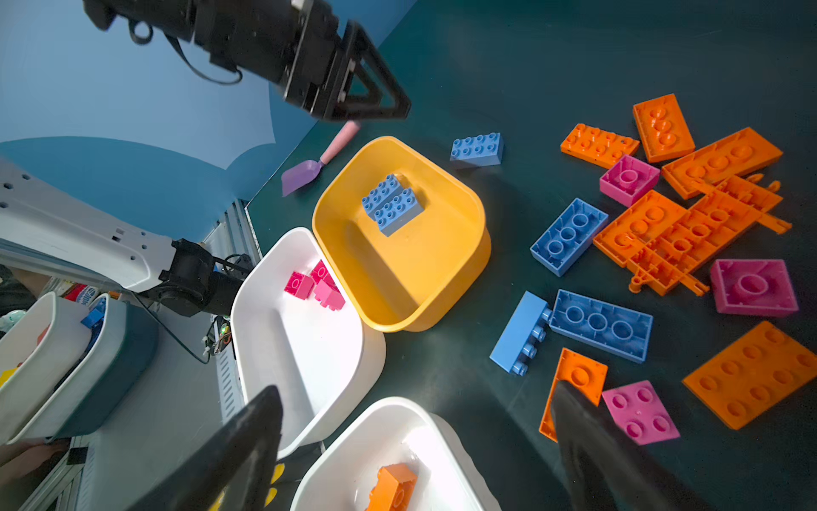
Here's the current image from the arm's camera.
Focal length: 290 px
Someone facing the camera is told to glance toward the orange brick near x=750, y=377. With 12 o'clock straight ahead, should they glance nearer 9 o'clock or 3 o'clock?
9 o'clock
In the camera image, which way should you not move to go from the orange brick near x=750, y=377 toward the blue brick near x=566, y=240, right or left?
right
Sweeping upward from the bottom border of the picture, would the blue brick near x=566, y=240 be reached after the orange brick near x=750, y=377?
yes
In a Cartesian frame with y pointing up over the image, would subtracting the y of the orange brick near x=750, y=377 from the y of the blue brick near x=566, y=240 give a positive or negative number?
positive
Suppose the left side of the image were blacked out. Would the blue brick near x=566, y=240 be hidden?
no
